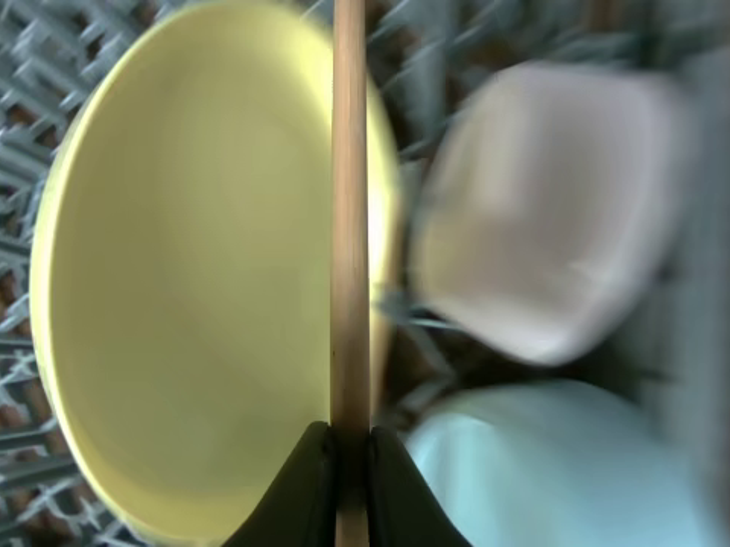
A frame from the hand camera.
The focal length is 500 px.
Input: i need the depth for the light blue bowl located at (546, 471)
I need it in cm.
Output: 14.7 centimeters
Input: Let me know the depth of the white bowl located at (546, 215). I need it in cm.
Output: 15.1 centimeters
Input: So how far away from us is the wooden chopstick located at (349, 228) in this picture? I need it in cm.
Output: 9.1 centimeters
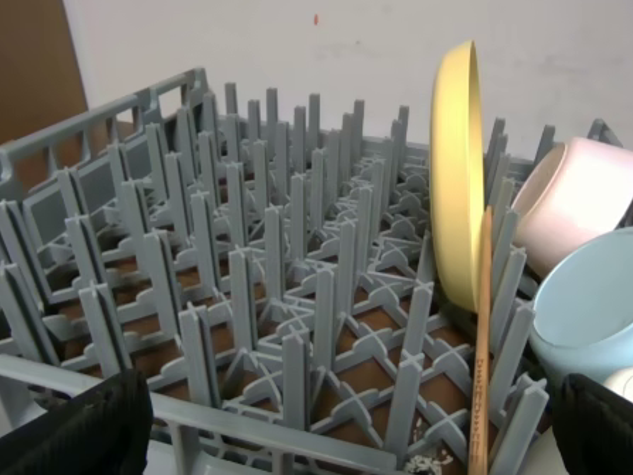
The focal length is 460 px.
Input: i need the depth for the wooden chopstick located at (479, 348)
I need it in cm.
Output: 26.4 centimeters
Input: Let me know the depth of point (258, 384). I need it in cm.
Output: 27.5 centimeters
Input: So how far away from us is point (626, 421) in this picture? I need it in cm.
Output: 6.9 centimeters
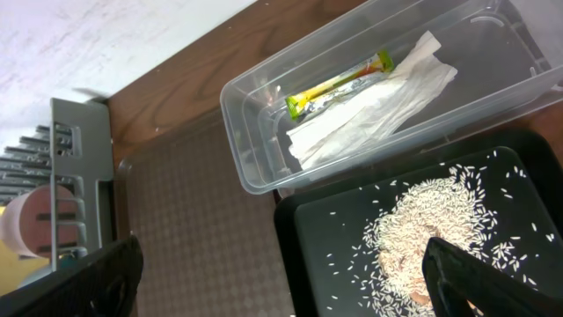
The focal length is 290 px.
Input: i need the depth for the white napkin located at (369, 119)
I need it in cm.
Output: 33.8 centimeters
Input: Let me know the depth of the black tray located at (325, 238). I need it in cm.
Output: 34.8 centimeters
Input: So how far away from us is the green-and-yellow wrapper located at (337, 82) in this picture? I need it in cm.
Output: 34.3 centimeters
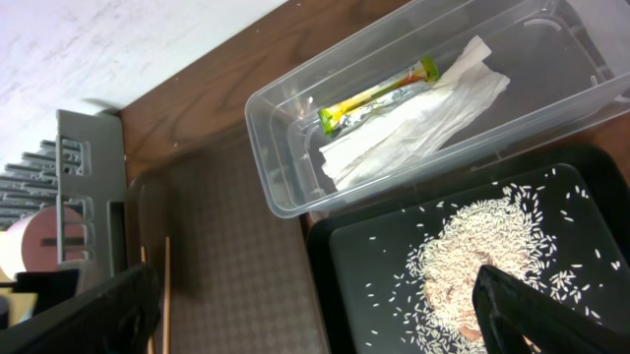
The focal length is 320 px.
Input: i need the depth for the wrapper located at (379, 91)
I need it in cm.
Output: 34.2 centimeters
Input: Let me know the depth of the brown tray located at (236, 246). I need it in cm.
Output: 41.8 centimeters
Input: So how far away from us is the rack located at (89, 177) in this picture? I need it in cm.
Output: 48.7 centimeters
